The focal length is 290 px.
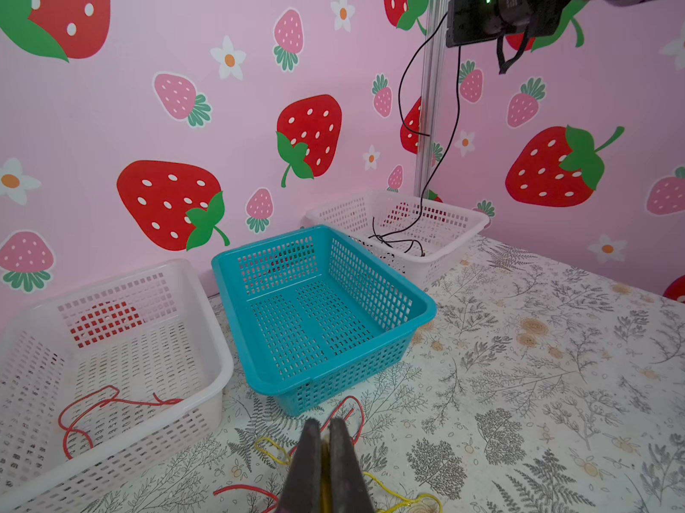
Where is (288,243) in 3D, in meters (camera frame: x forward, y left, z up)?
(0.612, 0.117, 0.025)

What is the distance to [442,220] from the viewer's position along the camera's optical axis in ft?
2.331

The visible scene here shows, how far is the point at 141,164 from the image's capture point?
1.639 ft

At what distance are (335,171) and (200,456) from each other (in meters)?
0.629

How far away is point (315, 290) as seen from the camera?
0.612m

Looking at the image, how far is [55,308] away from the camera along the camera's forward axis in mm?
450

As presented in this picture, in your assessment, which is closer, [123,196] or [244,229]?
[123,196]

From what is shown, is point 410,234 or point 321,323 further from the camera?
point 410,234

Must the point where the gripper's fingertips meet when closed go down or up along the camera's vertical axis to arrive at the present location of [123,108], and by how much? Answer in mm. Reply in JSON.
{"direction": "up", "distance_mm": 282}

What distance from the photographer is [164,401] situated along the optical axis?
39.3cm

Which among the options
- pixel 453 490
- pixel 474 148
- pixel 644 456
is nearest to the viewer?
pixel 453 490

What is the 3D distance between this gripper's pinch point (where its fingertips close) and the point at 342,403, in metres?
0.328

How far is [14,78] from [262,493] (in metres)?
0.604

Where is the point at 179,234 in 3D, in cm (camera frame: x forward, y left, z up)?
(57.3, 33.5, 4.1)

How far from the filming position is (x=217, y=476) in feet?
1.044

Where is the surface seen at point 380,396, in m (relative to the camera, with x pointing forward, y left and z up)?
(0.400, -0.052, -0.186)

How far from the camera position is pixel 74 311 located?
0.466m

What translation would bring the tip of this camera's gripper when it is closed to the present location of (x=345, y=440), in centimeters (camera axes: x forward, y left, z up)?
(-1.5, -0.7, 0.8)

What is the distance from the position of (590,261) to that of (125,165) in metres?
0.969

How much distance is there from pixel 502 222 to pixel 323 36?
2.030ft

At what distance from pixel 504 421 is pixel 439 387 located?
0.270ft

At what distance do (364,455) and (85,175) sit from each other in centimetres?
58.1

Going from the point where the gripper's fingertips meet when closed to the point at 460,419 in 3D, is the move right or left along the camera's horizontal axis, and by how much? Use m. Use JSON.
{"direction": "right", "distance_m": 0.157}

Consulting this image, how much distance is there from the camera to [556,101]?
2.112ft

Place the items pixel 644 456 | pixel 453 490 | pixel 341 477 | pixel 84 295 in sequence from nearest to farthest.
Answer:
pixel 341 477 < pixel 453 490 < pixel 644 456 < pixel 84 295

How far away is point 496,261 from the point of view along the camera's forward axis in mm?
680

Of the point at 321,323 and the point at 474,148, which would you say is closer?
the point at 321,323
